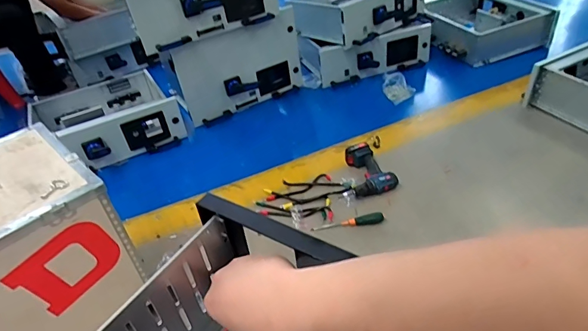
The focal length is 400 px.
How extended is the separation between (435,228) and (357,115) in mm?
779

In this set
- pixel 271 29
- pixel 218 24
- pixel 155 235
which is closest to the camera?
pixel 155 235

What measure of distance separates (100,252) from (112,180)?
2.758 ft

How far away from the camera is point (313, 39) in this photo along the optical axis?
2.012m

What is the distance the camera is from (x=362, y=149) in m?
1.434

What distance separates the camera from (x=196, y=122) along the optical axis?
1791mm

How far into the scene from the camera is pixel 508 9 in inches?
87.16

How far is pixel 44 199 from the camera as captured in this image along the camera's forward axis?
2.516 feet

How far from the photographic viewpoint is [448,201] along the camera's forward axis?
126.9cm

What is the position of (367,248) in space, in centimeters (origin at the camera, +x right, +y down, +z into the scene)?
(21.8, 24.6, 119.6)

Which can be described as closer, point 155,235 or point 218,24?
point 155,235

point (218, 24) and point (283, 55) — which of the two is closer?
point (218, 24)

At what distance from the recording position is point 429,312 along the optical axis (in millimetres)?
268

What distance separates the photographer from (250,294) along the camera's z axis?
13.91 inches

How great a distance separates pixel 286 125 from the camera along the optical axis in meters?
1.727

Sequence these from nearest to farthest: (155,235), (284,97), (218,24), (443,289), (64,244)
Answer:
1. (443,289)
2. (64,244)
3. (155,235)
4. (218,24)
5. (284,97)

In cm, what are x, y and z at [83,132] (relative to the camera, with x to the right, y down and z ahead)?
(-80.7, -12.7, 154.6)

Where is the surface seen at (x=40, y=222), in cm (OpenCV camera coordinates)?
(-46.3, 10.4, 73.9)

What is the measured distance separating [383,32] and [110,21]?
145.1 cm

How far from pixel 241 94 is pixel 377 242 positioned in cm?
96.2

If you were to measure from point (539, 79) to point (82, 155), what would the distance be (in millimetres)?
1787

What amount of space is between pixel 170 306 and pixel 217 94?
56.33 inches
